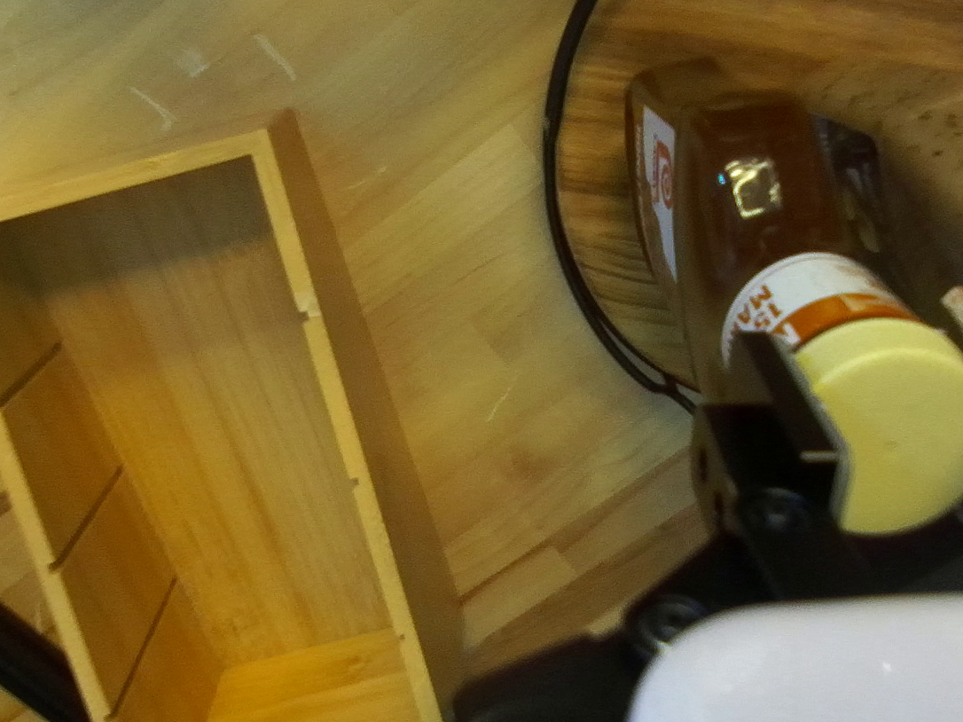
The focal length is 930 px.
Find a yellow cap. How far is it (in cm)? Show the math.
Position in the image: (897, 385)
Edge pixels: (878, 318), (930, 520)
Apparent span = sqrt((930 - 878)^2 + (520 - 318)^2) = 209 px
Real span ≈ 3.5 cm
Depth = focal length * real span / apparent span = 930 * 3.5 / 209 = 15.6 cm
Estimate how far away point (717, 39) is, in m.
0.340
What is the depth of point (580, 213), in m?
0.362
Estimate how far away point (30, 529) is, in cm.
33.7
